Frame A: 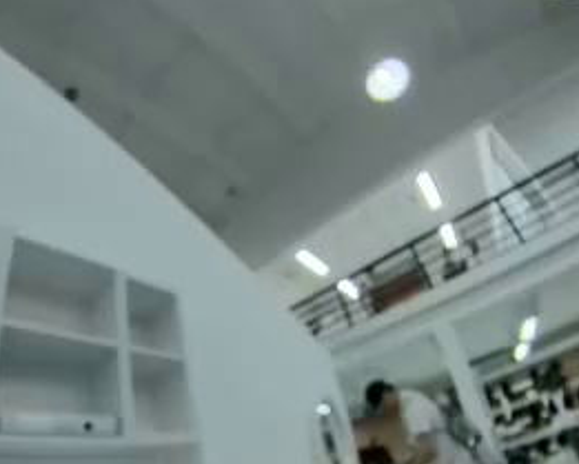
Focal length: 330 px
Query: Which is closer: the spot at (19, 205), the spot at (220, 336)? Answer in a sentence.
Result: For the spot at (19, 205) versus the spot at (220, 336), closer to the camera is the spot at (19, 205).
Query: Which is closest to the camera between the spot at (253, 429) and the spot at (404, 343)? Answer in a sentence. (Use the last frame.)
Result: Of the spot at (404, 343) and the spot at (253, 429), the one nearer the lens is the spot at (253, 429).
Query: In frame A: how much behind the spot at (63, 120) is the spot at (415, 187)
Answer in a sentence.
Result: The extra depth of the spot at (415, 187) over the spot at (63, 120) is 4.74 metres.
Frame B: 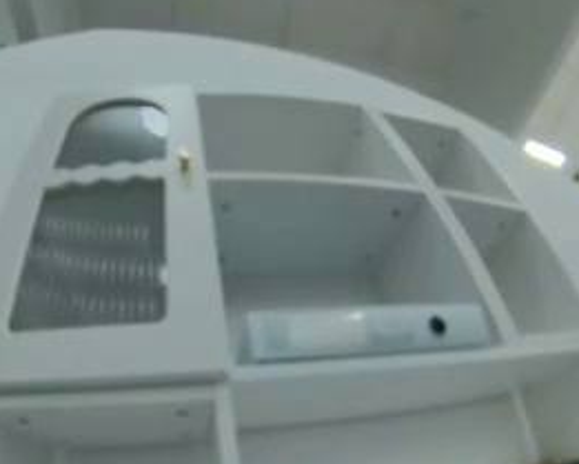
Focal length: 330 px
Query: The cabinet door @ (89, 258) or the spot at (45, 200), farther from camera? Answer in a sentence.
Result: Of the cabinet door @ (89, 258) and the spot at (45, 200), the camera is farther from the spot at (45, 200).
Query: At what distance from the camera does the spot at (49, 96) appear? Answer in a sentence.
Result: Relative to the camera, the spot at (49, 96) sits at a depth of 1.20 metres.
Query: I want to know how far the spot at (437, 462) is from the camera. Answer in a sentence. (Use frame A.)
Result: The distance between the lens and the spot at (437, 462) is 1.93 metres.
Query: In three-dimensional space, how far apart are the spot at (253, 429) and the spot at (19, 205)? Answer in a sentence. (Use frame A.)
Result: The straight-line distance between the spot at (253, 429) and the spot at (19, 205) is 1.60 metres.
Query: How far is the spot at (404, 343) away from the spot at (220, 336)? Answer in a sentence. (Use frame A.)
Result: The distance of the spot at (404, 343) from the spot at (220, 336) is about 3.58 metres.
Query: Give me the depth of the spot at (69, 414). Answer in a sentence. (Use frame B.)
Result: The estimated depth of the spot at (69, 414) from the camera is 0.25 metres.
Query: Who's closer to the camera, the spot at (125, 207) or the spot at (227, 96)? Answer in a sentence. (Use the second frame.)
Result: Checking the spot at (125, 207) against the spot at (227, 96), the one with less depth is the spot at (125, 207).
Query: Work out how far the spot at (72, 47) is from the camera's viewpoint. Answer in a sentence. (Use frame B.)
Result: The depth of the spot at (72, 47) is 1.72 metres.
